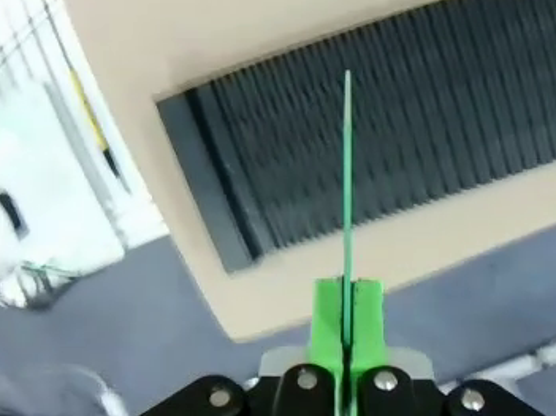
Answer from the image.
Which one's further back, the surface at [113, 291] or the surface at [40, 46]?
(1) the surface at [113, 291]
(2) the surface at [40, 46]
(1) the surface at [113, 291]
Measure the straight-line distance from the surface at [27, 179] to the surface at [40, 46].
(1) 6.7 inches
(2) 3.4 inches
(1) 6.7 inches
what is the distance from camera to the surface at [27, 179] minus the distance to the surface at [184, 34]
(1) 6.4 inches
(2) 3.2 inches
(1) 6.4 inches
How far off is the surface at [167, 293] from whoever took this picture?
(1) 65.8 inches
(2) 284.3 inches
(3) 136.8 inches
(1) 65.8 inches
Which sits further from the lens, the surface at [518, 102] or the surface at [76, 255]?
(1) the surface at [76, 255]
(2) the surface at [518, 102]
(1) the surface at [76, 255]
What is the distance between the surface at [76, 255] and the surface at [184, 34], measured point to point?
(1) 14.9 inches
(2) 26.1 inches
(1) 14.9 inches
